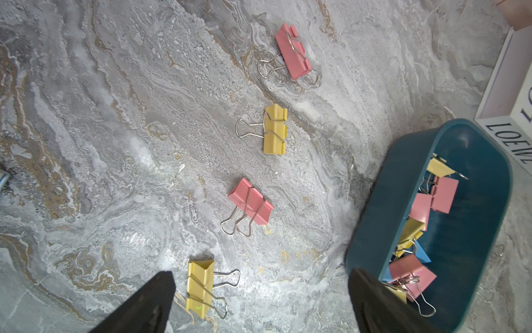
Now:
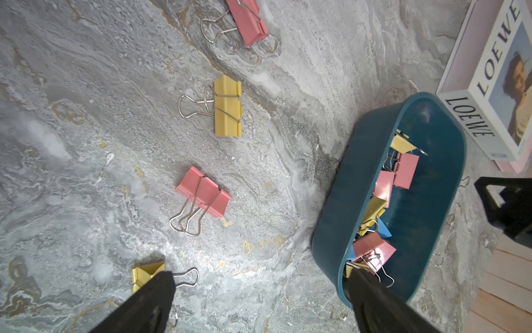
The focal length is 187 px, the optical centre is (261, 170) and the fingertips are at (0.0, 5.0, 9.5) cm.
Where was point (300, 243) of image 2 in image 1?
[334, 258]
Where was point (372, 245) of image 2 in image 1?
[410, 268]
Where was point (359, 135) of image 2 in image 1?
[393, 157]
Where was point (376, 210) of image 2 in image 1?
[413, 232]
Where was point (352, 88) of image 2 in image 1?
[386, 114]
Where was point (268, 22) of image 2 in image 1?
[311, 60]
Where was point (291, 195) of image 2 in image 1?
[327, 210]
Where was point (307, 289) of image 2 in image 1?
[340, 308]
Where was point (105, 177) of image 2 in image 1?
[176, 183]
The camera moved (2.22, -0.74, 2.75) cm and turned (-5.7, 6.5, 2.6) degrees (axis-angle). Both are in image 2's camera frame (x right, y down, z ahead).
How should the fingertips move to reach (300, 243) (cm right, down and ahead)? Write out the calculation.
In image 1: (334, 258)
Lens distortion: small
With the camera's turn undone = (334, 258) rotated by (5.7, -6.5, -2.6) degrees = (311, 231)
Parallax in y = 231 - 243 = -12 px
Pixels from centre = 231 - 170 = 61 px
Depth = (focal length * move down - pixels from centre * move ahead) / parallax = (187 * (-0.74) - 61 * 2.75) / (-12) = (-138.38 - 167.75) / (-12) = -306.13 / (-12) = 25.5 cm
Right of the camera ≈ 5.3 cm
Down from the camera ≈ 9.3 cm
From the fingertips = (right, down, depth) - fingertips = (5.3, 9.3, 25.5) - (0.0, 5.0, 9.5) = (5.3, 4.3, 16.0) cm
Is that point where the fingertips would close? no
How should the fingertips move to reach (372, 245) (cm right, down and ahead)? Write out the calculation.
In image 1: (410, 268)
Lens distortion: small, but non-square pixels can throw off triangulation
Estimated depth ≈ 25.8 cm
Right of the camera ≈ 15.4 cm
Down from the camera ≈ 9.7 cm
From the fingertips = (right, down, depth) - fingertips = (15.4, 9.7, 25.8) - (0.0, 5.0, 9.5) = (15.4, 4.7, 16.3) cm
Is that point where the fingertips would close? no
